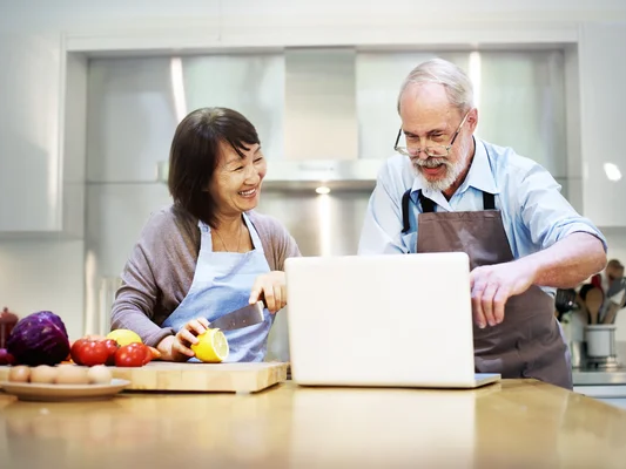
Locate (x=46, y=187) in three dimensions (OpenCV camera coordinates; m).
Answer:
(-1.10, -0.20, 3.36)

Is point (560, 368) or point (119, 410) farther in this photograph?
point (560, 368)

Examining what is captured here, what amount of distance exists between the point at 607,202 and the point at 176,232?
1892mm

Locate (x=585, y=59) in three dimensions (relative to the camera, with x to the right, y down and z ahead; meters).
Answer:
(1.10, -0.71, 3.26)

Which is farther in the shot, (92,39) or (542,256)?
(92,39)

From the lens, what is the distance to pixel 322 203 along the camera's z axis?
3.53 metres

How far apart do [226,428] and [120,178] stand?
2859 mm

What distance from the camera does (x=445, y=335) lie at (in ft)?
4.12

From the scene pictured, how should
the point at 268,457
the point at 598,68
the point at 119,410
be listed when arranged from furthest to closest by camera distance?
the point at 598,68
the point at 119,410
the point at 268,457

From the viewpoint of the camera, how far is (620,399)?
9.59 ft

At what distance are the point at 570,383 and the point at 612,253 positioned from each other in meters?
1.70

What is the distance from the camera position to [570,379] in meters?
2.02

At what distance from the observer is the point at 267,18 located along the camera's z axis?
3532mm

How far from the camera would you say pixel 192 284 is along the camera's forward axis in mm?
2043

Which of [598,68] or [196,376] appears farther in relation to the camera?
[598,68]

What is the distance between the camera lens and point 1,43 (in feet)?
11.2

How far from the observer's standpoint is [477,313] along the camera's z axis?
54.2 inches

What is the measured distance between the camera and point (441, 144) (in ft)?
6.42

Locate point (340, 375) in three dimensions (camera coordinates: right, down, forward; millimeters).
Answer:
(44, 230, 1319)

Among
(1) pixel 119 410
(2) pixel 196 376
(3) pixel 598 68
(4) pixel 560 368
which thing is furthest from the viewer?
(3) pixel 598 68

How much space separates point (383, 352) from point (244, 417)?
14.5 inches

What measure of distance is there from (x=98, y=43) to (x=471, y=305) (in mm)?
2552

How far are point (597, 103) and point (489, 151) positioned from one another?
1.41m
